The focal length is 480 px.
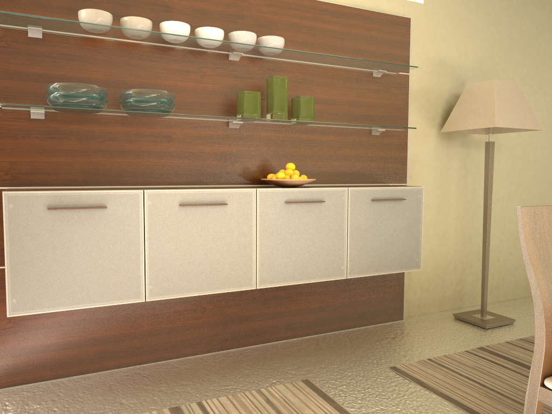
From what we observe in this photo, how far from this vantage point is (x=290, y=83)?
3.09 metres

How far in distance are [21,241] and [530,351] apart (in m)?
2.99

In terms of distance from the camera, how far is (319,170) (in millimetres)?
3235

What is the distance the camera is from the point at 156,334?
2811 millimetres

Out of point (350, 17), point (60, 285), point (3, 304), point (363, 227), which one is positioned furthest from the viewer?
point (350, 17)

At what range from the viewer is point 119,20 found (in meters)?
2.61

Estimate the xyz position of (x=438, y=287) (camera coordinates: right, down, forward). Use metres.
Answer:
(1.31, 0.65, 3.85)

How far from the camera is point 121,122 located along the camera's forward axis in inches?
104

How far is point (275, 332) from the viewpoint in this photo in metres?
3.17

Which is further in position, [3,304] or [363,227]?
[363,227]

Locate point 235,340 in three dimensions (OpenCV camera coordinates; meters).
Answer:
(-0.26, 0.85, 3.04)

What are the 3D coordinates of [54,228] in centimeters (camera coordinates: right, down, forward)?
(-103, 10, 222)

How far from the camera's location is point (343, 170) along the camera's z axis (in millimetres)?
3320

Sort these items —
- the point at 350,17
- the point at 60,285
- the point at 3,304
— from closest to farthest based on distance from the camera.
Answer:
1. the point at 60,285
2. the point at 3,304
3. the point at 350,17

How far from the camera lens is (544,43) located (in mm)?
4224

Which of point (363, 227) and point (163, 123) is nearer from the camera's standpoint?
point (163, 123)

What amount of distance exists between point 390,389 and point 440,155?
6.51 feet

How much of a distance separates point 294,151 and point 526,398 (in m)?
1.98

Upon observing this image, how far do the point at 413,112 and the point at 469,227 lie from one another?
3.62 feet

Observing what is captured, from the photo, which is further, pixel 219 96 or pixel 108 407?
pixel 219 96

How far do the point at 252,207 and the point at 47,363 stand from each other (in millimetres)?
1377

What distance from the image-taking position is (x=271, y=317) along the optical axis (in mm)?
3144

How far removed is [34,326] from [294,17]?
2382 millimetres
